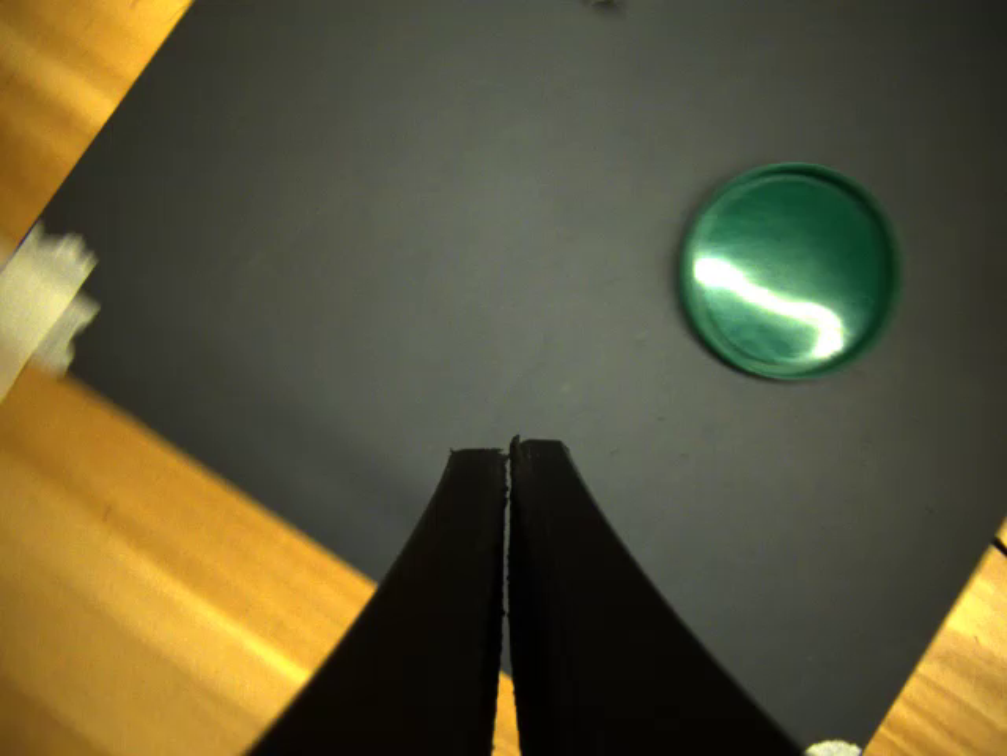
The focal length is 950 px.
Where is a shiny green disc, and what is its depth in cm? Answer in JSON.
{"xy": [790, 270], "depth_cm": 33.8}
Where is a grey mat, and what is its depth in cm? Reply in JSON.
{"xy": [409, 237], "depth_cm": 33.9}
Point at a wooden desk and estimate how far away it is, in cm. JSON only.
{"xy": [142, 599], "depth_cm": 32.9}
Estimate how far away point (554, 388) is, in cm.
32.8
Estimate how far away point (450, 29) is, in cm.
34.9
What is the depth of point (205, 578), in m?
0.329
